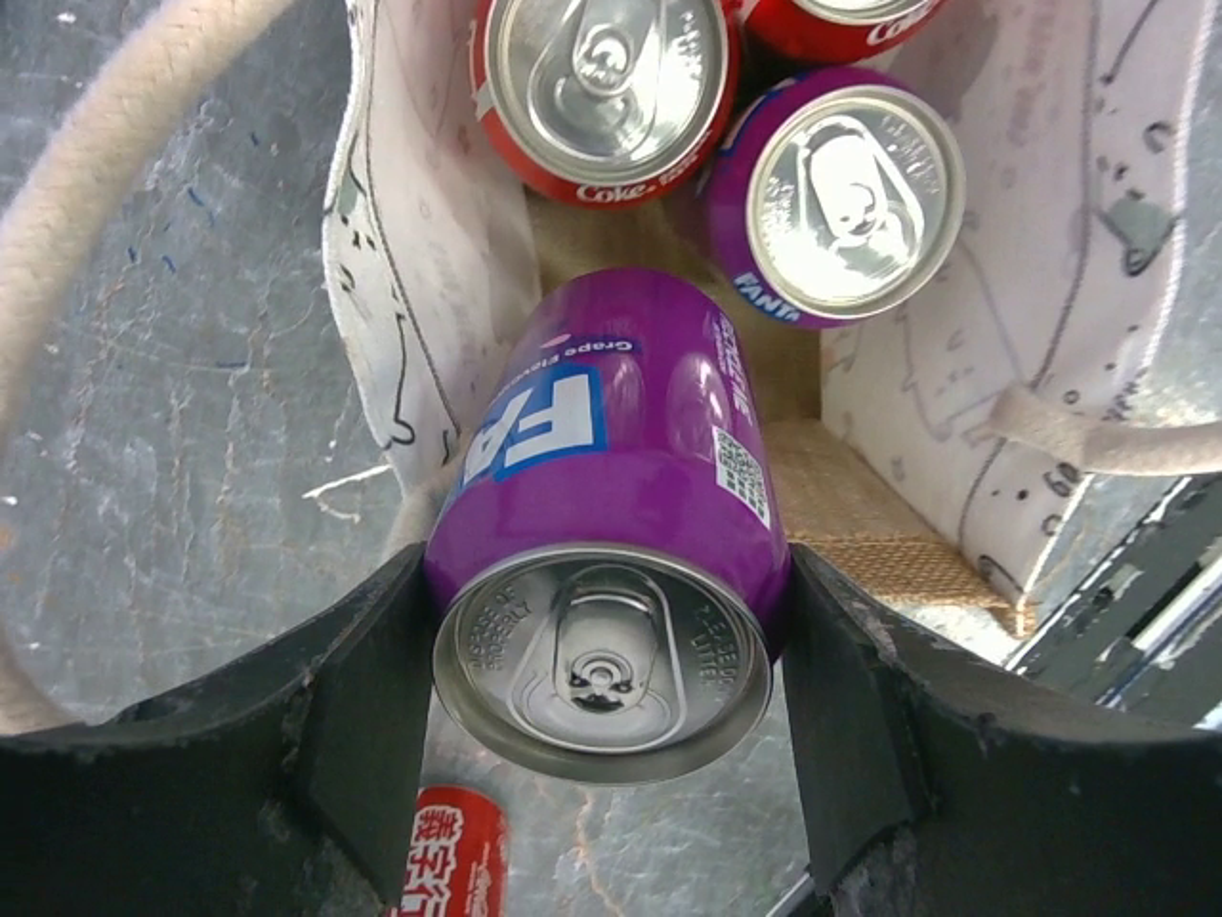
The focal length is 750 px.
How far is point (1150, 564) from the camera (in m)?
0.357
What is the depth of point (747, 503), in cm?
12.1
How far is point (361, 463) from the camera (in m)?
0.313
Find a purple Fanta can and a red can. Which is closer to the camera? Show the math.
Purple Fanta can: at (608, 553), depth ≈ 10.6 cm
Red can: at (804, 29), depth ≈ 16.7 cm
Depths: 10.6 < 16.7
Answer: purple Fanta can
